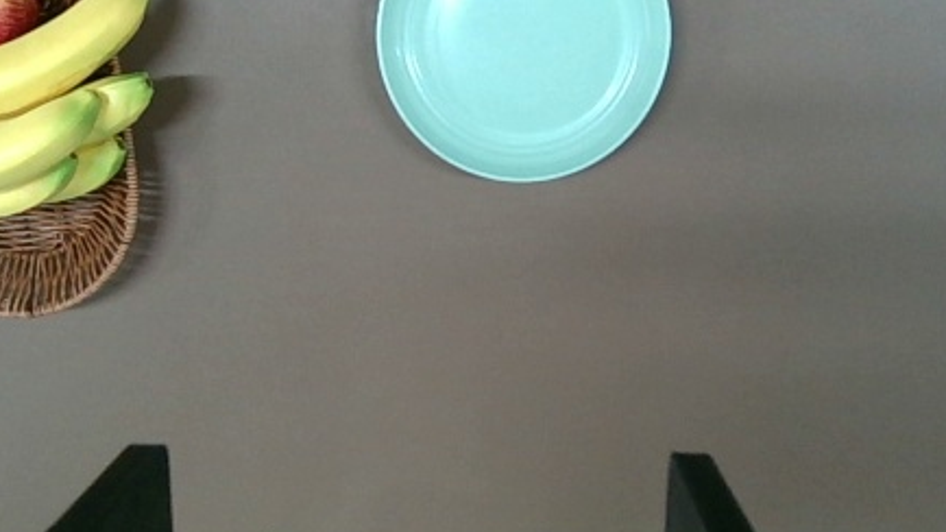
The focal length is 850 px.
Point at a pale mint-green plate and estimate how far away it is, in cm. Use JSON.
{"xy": [524, 33], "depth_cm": 59.2}
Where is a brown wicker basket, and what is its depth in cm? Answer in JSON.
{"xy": [9, 264], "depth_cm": 63.4}
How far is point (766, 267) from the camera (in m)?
0.628
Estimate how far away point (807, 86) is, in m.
0.598
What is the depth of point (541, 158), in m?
0.599
